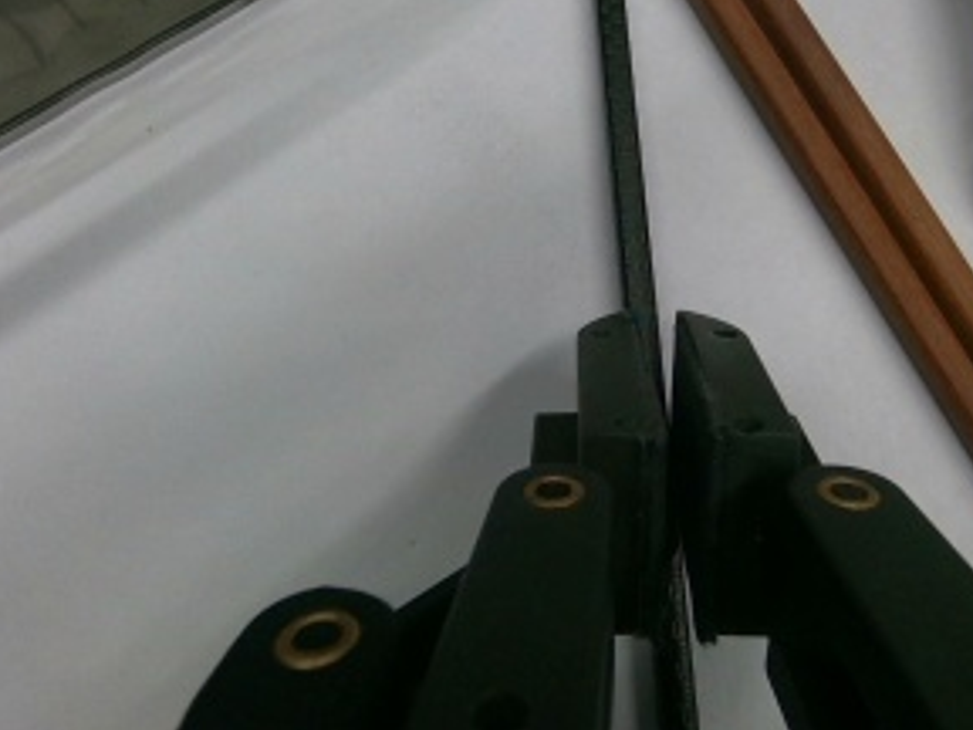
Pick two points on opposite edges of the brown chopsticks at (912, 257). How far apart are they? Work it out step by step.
Real size ≈ 1.6 cm
Opposite edges: (867, 286), (947, 236)
Size in pixels = √((947 − 867)² + (286 − 236)²) = 94 px
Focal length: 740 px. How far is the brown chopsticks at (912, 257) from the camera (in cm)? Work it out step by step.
Depth = focal length × real size ÷ size in pixels = 740 × 1.6 ÷ 94 = 12.6 cm
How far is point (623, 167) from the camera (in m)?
0.129
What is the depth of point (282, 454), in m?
0.110
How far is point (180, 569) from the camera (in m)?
0.103
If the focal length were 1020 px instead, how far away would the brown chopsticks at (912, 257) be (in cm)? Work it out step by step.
Depth = focal length × real size ÷ size in pixels = 1020 × 1.6 ÷ 94 = 17.4 cm
